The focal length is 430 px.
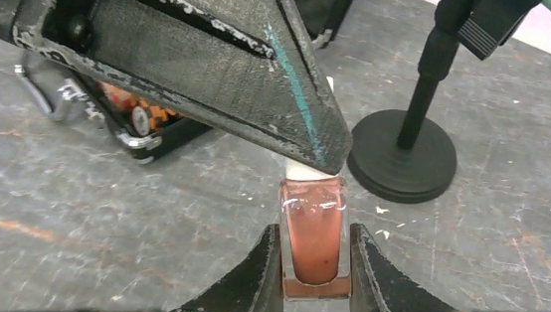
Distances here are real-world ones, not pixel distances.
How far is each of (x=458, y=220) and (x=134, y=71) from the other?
33.8cm

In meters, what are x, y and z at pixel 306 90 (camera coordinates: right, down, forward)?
(0.009, -0.018, 0.121)

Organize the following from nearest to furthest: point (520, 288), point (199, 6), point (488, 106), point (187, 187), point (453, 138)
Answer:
point (199, 6) → point (520, 288) → point (187, 187) → point (453, 138) → point (488, 106)

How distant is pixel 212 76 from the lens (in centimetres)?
11.8

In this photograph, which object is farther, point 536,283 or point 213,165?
point 213,165

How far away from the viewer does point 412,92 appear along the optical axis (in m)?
0.482

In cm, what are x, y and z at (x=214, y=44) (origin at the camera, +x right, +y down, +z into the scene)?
(-1.6, -2.9, 11.8)

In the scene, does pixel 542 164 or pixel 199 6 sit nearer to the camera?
pixel 199 6

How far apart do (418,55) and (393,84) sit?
7.1 centimetres

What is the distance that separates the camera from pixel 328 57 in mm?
520

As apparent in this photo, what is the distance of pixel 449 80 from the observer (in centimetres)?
49.7

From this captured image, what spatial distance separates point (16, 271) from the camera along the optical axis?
1.142ft

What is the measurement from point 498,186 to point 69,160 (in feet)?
1.339

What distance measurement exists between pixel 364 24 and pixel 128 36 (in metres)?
0.497

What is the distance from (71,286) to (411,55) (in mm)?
437

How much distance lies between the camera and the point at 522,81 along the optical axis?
497mm

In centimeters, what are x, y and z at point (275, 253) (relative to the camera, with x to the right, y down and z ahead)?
(0.0, 2.6, 11.4)

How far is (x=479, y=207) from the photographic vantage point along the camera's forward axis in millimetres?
382

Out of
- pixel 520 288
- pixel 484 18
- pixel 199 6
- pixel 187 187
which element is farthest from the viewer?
pixel 187 187

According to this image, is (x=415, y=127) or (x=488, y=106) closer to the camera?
(x=415, y=127)

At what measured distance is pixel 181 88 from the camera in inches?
4.63

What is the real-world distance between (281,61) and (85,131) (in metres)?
0.370

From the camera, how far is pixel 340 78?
0.496 meters
